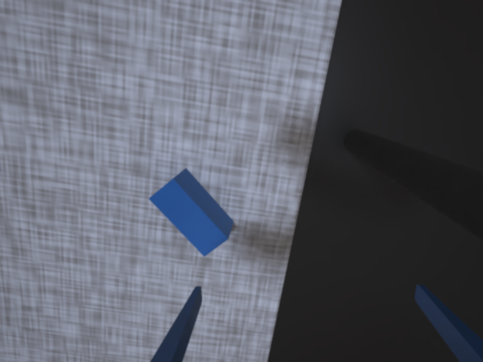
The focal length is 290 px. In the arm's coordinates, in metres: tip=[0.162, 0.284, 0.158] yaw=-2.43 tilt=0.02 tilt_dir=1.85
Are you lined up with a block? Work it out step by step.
Block: pixel (193, 212)
Spot straight below the gripper: (290, 201)
Gap right in the image ≈ -0.074 m
Gap up in the image ≈ 0.003 m
Image right, in the arm's axes = (cos(yaw), sin(yaw)) = (cos(-2.43), sin(-2.43)) = (-0.757, -0.653)
Image up, in the arm's axes = (-sin(yaw), cos(yaw)) = (0.653, -0.757)
Move = gap right × image right + gap up × image up = -0.074 × (-0.757, -0.653) + 0.003 × (0.653, -0.757) = (0.058, 0.046) m
Target = tip + move = (0.162, 0.284) + (0.058, 0.046) = (0.220, 0.330) m
Distance to move = √(0.058² + 0.046²) = 0.074 m
Lined up (within 0.02 m)? 0.074 ≥ 0.02, so no
